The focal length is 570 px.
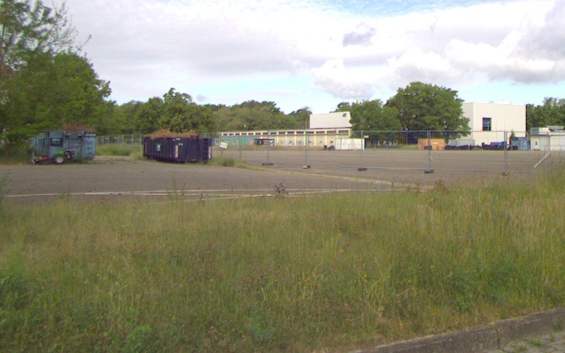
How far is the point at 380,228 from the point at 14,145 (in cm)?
3094

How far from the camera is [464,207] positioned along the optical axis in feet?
26.1

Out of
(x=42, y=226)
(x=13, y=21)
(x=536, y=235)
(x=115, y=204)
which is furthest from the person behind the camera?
(x=13, y=21)

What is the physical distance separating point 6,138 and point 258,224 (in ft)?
83.6

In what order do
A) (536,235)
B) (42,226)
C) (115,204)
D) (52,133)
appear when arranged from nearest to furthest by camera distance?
1. (536,235)
2. (42,226)
3. (115,204)
4. (52,133)

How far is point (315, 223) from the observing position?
8.01 m

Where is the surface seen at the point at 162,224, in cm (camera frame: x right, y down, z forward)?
(-160, 61, 775)

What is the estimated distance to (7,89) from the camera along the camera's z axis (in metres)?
27.9

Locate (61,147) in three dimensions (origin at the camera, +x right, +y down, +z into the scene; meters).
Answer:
(-12.05, -1.54, 31.23)

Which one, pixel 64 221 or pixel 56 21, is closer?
pixel 64 221

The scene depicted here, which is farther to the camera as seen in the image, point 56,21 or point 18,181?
point 56,21

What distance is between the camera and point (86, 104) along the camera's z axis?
262 ft

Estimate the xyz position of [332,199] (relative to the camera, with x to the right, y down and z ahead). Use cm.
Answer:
(82, 34, 930)

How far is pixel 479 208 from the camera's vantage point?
795cm

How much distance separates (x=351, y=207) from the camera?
28.0 ft

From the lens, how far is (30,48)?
88.7ft

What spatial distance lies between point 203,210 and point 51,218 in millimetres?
2177

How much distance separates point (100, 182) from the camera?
1527 cm

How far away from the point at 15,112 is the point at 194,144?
10878 millimetres

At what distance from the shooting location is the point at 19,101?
2524 cm

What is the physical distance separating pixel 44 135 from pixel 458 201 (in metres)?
27.9

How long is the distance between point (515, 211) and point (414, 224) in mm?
1420

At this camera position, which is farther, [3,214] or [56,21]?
[56,21]
